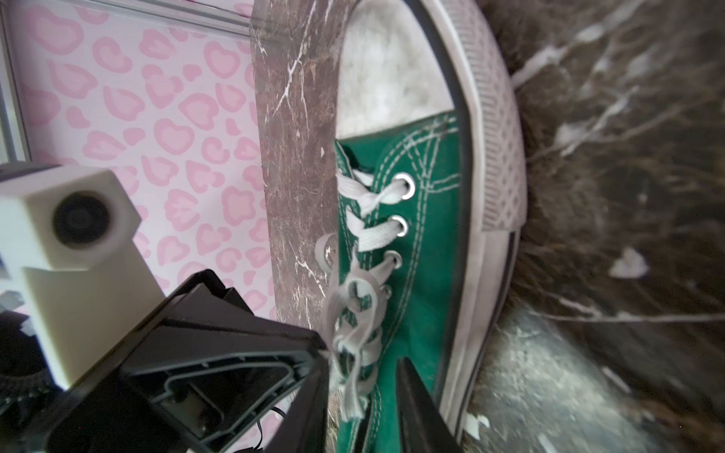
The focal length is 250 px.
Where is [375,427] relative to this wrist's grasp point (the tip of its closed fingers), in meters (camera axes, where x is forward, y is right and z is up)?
(0.043, 0.009, -0.051)

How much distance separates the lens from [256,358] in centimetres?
11.2

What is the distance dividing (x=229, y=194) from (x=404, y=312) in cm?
61.6

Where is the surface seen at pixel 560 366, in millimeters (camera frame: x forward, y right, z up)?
(88, 69, -45)

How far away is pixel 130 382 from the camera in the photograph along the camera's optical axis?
0.346 feet

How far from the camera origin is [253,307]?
674mm

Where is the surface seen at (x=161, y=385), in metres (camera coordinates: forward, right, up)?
(0.112, -0.088, -0.065)

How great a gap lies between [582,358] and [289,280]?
16.34 inches

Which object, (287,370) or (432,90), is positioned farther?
(287,370)

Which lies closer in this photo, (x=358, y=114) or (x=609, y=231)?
(x=609, y=231)

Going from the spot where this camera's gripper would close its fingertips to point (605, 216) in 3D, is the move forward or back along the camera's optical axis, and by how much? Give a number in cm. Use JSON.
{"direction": "back", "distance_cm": 2.1}

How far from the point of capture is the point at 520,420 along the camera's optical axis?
0.103m

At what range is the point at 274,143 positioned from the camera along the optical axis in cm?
43.9

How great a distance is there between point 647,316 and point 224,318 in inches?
6.09

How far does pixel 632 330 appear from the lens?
7.1 cm

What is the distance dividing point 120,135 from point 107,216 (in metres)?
0.584

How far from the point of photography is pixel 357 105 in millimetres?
107

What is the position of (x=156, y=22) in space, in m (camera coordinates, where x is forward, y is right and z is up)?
(0.519, -0.419, 0.393)

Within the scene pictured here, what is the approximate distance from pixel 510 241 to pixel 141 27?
2.468 ft

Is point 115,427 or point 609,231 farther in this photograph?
point 115,427

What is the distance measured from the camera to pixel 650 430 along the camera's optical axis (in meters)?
0.070

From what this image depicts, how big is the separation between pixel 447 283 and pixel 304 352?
0.210 ft

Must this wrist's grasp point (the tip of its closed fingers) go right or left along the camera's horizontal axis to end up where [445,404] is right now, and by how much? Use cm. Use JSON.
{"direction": "right", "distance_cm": 3.7}

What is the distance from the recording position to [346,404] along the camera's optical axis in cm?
10.8

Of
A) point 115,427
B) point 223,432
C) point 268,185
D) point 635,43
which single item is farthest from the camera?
point 268,185

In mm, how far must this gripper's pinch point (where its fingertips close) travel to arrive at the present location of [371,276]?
36

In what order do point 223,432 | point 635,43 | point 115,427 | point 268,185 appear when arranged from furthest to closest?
point 268,185 → point 223,432 → point 115,427 → point 635,43
